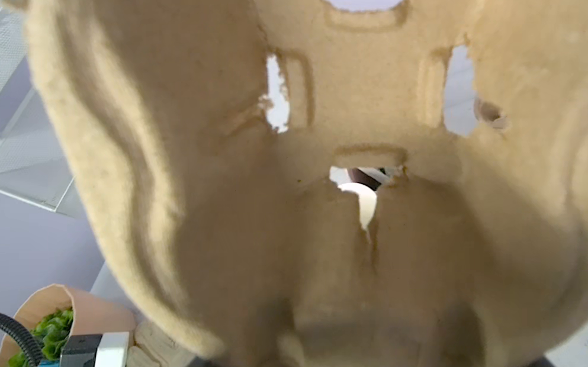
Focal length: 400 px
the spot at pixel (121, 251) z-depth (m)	0.08
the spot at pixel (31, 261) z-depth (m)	0.77
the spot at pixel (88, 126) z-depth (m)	0.07
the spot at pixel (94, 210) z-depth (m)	0.08
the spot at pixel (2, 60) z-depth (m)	0.55
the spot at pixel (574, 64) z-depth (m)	0.06
